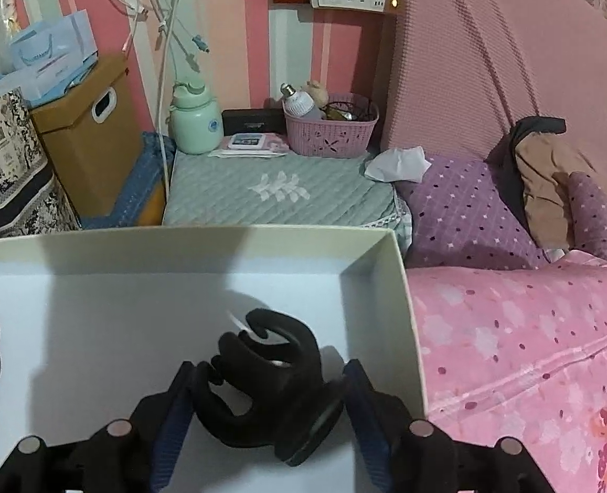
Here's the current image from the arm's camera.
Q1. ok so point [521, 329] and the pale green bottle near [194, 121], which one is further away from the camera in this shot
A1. pale green bottle near [194, 121]

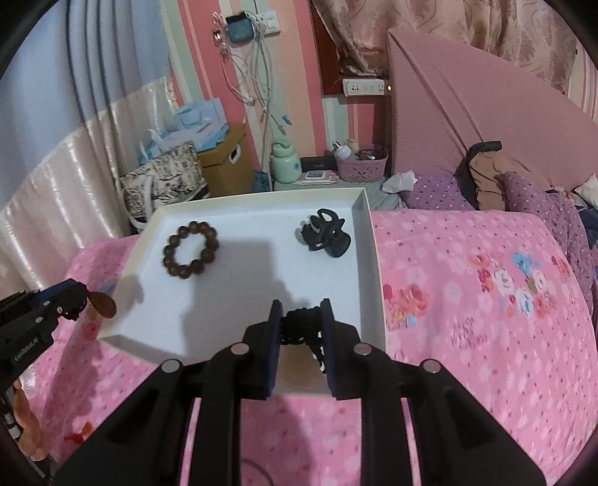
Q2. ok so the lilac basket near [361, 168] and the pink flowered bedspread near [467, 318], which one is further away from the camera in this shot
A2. lilac basket

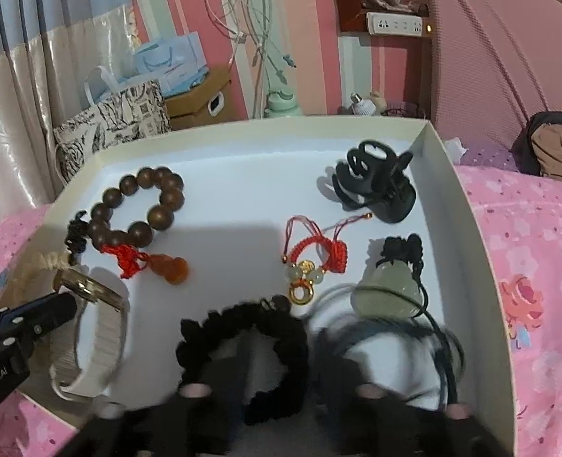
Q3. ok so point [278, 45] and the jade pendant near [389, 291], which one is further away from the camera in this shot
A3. point [278, 45]

